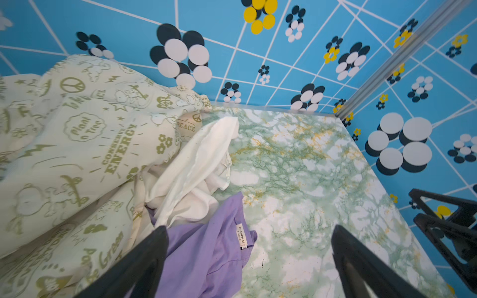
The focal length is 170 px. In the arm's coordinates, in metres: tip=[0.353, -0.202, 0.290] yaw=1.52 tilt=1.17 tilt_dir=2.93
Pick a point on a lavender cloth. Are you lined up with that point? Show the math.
Lavender cloth: pixel (206, 260)
Spot straight below the gripper: (197, 265)
Gap right in the image ~ 0.015 m
Gap up in the image ~ 0.007 m
Image right, in the arm's axes = (cos(yaw), sin(yaw)) = (cos(1.52), sin(1.52)) = (0.051, 0.999)
Image up, in the arm's axes = (-sin(yaw), cos(yaw)) = (-0.999, 0.051)
Move = gap right * image right + gap up * image up = 0.015 * (0.051, 0.999) + 0.007 * (-0.999, 0.051) = (-0.006, 0.015) m
Goal = tip + move = (0.353, -0.202) + (-0.006, 0.015) = (0.347, -0.187) m
Length of the move = sqrt((-0.006)**2 + 0.015**2) = 0.016 m
Lined up (within 0.02 m)? 0.016 < 0.02, so yes
